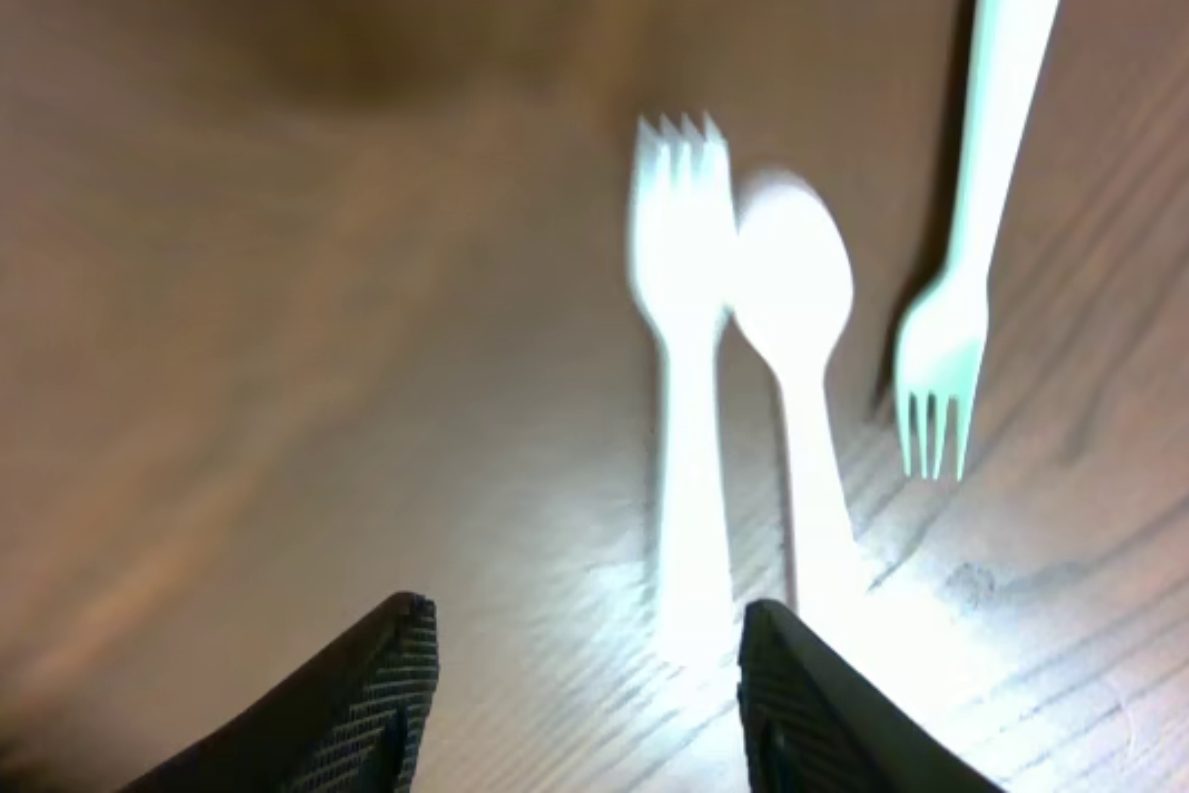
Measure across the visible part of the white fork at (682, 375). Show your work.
Physical size: about 16.5 cm
Edges: (682, 125), (682, 662)
Size in the image = 662 - 125 = 537 px
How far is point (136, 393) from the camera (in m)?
0.212
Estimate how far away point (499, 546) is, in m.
0.225
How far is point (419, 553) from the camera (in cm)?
22.5
